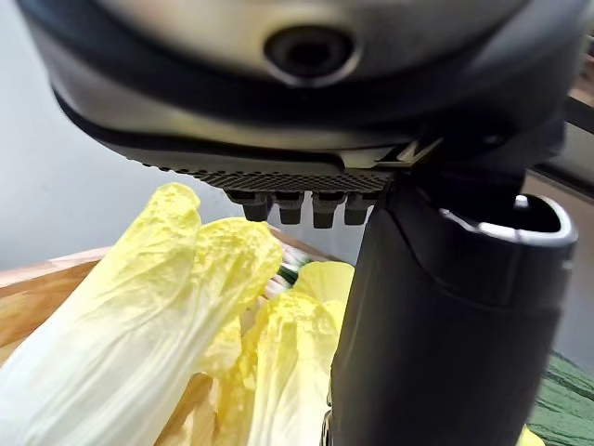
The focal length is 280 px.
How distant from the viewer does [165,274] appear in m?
0.165

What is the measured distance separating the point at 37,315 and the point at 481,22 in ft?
0.904

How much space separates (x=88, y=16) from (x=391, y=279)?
68 millimetres

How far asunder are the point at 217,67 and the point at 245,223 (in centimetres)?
19.7

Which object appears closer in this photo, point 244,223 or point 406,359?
point 406,359

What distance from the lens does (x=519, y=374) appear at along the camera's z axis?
0.171ft

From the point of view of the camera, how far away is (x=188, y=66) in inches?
1.72

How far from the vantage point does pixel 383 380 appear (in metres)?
0.066

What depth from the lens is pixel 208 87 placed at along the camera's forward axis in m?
0.045

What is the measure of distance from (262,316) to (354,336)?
144 mm

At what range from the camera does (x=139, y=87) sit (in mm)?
45

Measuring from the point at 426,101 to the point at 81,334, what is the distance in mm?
168

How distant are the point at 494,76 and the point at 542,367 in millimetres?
54

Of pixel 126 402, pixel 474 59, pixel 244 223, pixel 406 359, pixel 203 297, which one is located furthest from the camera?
pixel 244 223

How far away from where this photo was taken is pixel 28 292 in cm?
18.3

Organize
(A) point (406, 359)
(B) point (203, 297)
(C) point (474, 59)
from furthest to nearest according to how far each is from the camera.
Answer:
(B) point (203, 297) > (A) point (406, 359) > (C) point (474, 59)

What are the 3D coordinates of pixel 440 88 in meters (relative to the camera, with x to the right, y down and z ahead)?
(0.020, -0.023, 0.042)

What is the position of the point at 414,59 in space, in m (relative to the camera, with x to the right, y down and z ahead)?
(0.016, -0.027, 0.041)

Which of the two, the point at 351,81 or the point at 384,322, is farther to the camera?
the point at 384,322

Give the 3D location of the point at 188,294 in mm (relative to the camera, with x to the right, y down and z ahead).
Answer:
(-73, 33, 167)

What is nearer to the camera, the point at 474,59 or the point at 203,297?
the point at 474,59

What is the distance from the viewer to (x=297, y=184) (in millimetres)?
83

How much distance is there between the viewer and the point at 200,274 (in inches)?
7.09
